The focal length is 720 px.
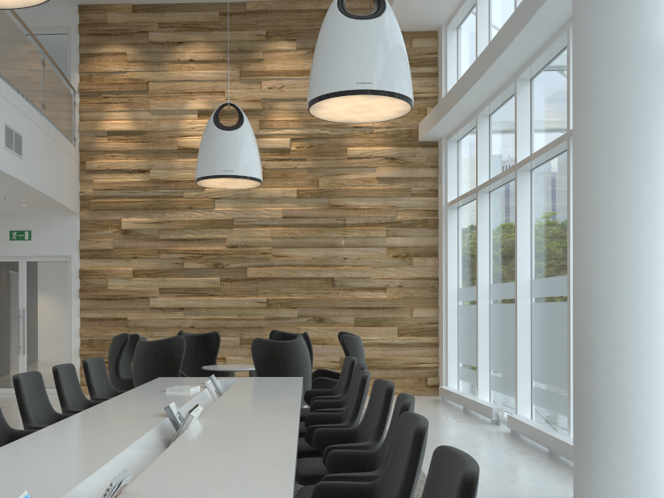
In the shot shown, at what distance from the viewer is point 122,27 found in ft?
41.1

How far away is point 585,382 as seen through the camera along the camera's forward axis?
483 cm

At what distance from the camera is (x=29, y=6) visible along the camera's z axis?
13.0 ft

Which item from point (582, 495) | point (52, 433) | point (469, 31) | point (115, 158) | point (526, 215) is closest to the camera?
point (52, 433)

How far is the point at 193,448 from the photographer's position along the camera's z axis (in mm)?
3478

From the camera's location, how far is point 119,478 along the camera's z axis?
2.49 meters

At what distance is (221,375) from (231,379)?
11.3ft

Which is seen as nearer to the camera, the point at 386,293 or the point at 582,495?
the point at 582,495

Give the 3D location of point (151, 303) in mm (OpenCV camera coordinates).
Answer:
(-3093, 936, 12107)

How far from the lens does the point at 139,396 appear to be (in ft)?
18.5

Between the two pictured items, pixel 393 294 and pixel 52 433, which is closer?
pixel 52 433

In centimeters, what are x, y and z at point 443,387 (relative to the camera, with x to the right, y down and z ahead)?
(176, 220, 1125)

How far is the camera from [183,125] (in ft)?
40.6

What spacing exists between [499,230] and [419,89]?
3.55m

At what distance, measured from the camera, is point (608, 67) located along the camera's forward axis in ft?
16.0

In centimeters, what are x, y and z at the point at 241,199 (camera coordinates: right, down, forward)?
(-154, -83, 1228)

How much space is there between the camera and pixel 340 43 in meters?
5.75

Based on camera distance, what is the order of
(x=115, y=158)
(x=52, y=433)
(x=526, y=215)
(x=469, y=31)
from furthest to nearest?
(x=115, y=158), (x=469, y=31), (x=526, y=215), (x=52, y=433)

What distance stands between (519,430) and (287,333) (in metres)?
3.94

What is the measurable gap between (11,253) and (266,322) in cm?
459

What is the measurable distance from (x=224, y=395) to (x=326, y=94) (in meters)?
2.54

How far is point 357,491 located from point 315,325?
29.2ft
